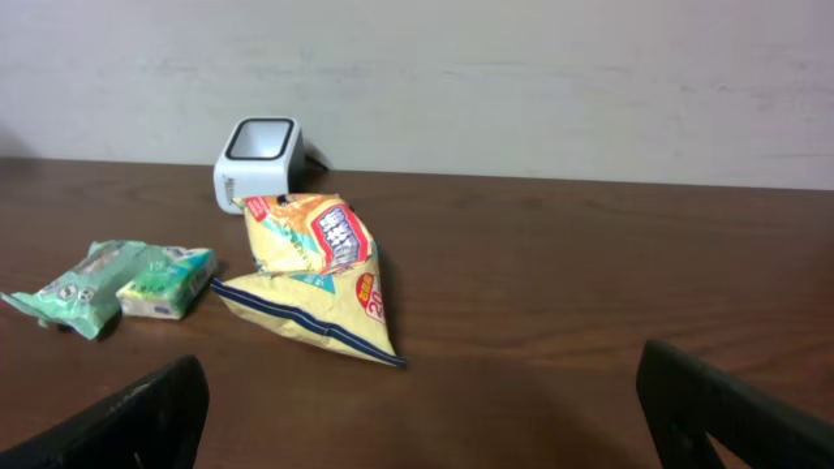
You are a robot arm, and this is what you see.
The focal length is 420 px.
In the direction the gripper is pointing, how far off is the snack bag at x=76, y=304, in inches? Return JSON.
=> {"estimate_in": 7.8}
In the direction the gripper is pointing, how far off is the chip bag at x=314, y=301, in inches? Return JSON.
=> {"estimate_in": 6.3}
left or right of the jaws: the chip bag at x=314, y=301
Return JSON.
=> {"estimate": "left"}
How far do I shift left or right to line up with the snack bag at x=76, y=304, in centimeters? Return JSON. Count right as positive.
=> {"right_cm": -26.2}
